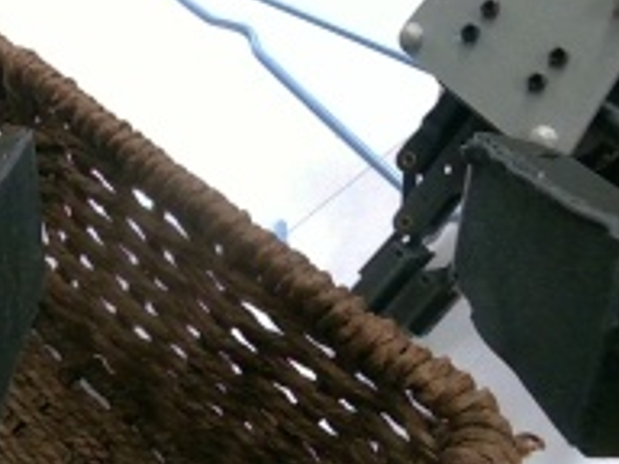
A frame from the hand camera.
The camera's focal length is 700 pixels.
The spot at pixel (411, 294) or the spot at pixel (149, 62), which one's closer?
A. the spot at pixel (149, 62) B. the spot at pixel (411, 294)
Answer:
B. the spot at pixel (411, 294)
Depth of the spot at pixel (175, 223) from the viewer?
A. 71.0 centimetres B. 43.3 centimetres C. 16.1 centimetres D. 26.4 centimetres
Answer:
C. 16.1 centimetres
Let me know the depth of the spot at pixel (336, 310).
A. 14.0 centimetres B. 28.6 centimetres
Answer:
A. 14.0 centimetres
